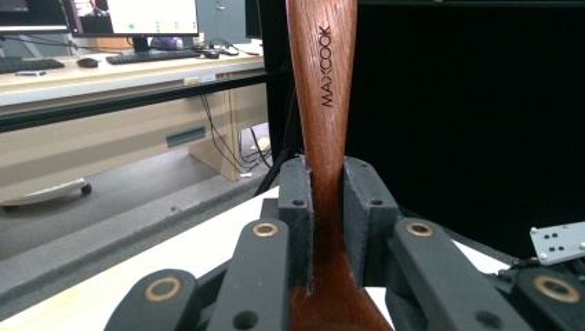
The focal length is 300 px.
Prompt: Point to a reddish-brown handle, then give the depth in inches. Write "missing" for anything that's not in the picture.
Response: <324, 104>, 3.6 inches

